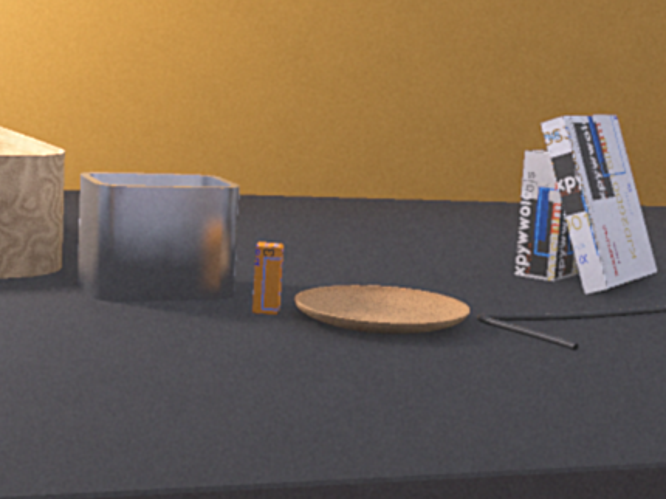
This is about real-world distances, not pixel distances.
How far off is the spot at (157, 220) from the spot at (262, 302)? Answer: ~10.6 centimetres
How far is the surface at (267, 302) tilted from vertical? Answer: ~0 deg
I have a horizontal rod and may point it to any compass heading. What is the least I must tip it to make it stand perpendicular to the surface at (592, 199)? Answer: ~20 deg
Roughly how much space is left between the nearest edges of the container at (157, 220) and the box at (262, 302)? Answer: ~4.2 centimetres
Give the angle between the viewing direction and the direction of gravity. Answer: ~81 deg
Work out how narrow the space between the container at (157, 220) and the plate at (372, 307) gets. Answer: ~6.6 centimetres
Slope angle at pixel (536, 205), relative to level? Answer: ~90 deg
